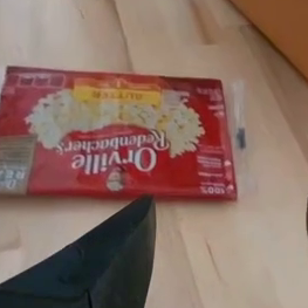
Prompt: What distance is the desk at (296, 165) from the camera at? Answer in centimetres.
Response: Approximately 27.6 centimetres.

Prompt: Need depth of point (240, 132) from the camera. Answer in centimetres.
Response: 28.7 centimetres, roughly.

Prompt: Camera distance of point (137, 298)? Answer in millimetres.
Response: 88 millimetres from the camera.

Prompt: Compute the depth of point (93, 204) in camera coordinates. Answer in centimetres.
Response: I'd say 24.4 centimetres.

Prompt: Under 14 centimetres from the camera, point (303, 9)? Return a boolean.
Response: false

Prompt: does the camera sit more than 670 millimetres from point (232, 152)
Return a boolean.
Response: false

